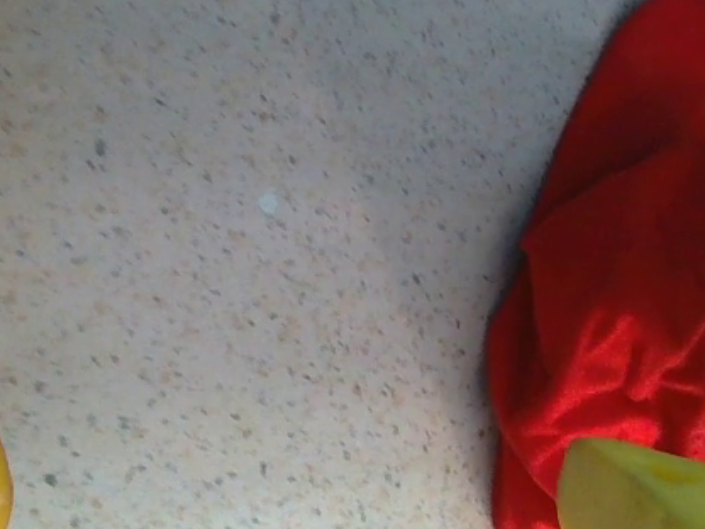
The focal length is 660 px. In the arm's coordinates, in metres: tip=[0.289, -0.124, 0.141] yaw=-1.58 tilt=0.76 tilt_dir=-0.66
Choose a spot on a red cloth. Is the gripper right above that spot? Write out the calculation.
Red cloth: pixel (655, 322)
Going straight down, the gripper lands at: (79, 377)
Error right in the image ≈ 0.191 m
Error up in the image ≈ 0.017 m
Image right, in the arm's axes = (cos(yaw), sin(yaw)) = (cos(-1.58), sin(-1.58)) = (-0.009, -1.000)
Image up, in the arm's axes = (-sin(yaw), cos(yaw)) = (1.000, -0.009)
Move = error right × image right + error up × image up = 0.191 × (-0.009, -1.000) + 0.017 × (1.000, -0.009) = (0.015, -0.191) m
New position = tip + move = (0.289, -0.124) + (0.015, -0.191) = (0.304, -0.315) m
Distance to move = √(0.015² + (-0.191)²) = 0.192 m
Lined up (within 0.02 m)? 0.192 ≥ 0.02, so no
